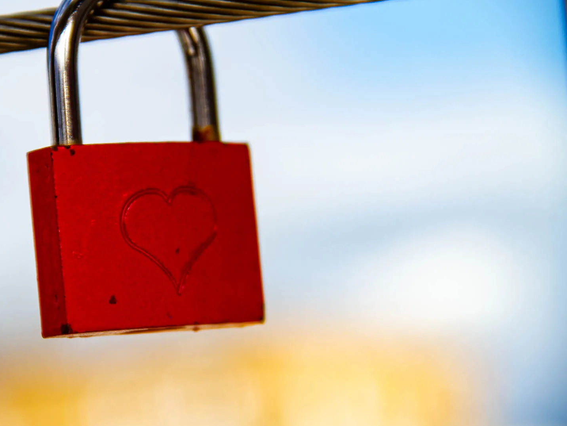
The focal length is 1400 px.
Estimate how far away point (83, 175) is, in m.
0.252
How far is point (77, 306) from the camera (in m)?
0.243
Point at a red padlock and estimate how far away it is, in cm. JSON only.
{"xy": [138, 205], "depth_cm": 25.4}
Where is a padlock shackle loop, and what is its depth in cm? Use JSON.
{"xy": [71, 41], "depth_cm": 25.7}
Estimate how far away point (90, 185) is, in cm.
25.2
